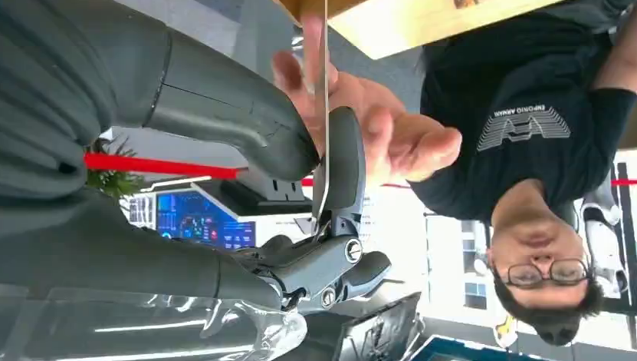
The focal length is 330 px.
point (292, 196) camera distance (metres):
1.3
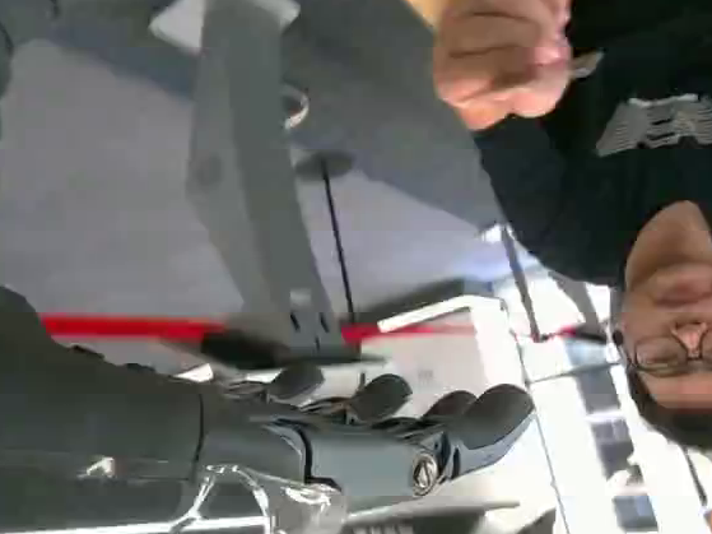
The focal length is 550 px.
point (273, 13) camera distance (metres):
1.6
